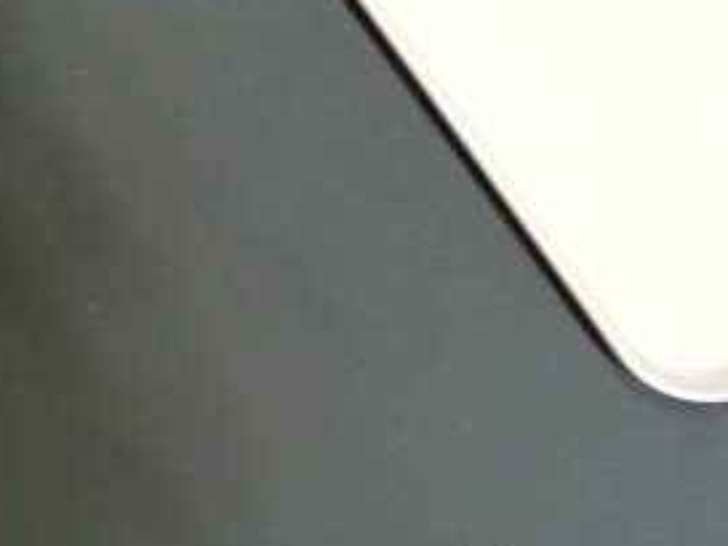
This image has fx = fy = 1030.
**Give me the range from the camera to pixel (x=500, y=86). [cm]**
37.0

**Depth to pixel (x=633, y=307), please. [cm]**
38.2

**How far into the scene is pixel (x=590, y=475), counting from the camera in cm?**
39.4

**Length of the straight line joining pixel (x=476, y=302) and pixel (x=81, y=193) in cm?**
15.2

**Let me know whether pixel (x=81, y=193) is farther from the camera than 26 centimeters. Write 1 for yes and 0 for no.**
1

